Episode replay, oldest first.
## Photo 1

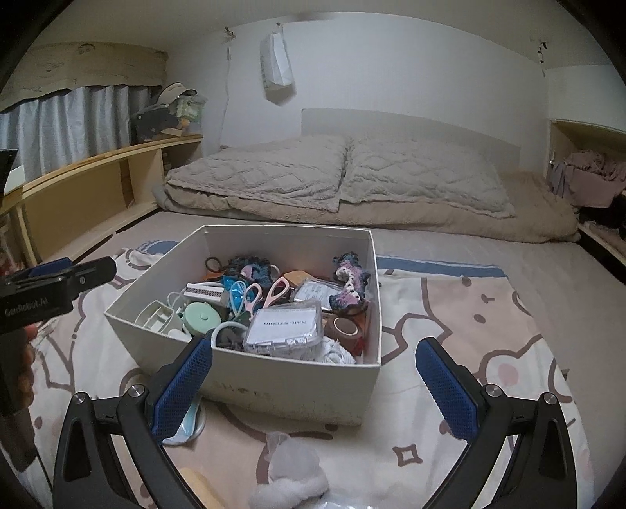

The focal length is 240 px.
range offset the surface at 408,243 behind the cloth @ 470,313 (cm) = 30
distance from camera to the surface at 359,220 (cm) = 75
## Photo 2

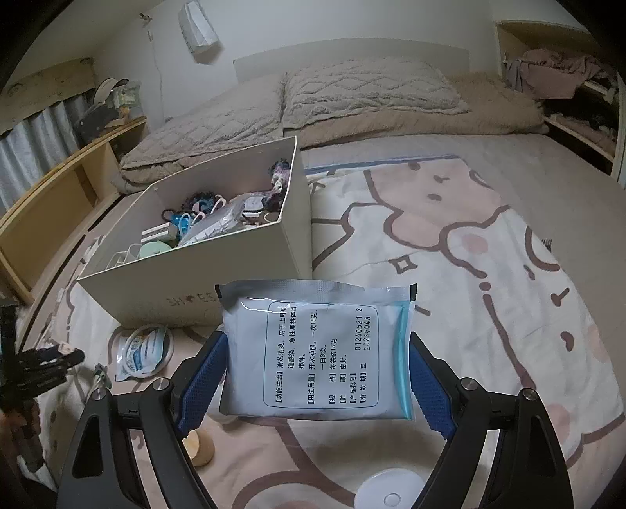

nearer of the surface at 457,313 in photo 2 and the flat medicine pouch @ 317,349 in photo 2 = flat medicine pouch @ 317,349 in photo 2
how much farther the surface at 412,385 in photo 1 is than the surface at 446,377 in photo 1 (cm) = 17
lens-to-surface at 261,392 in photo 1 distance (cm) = 20
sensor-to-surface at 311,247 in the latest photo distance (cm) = 31
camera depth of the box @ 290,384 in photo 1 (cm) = 18
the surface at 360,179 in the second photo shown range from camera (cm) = 40
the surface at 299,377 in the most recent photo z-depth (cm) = 9
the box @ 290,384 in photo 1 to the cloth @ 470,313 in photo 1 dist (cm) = 33
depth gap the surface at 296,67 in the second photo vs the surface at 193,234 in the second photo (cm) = 60
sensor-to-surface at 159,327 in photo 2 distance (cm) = 25
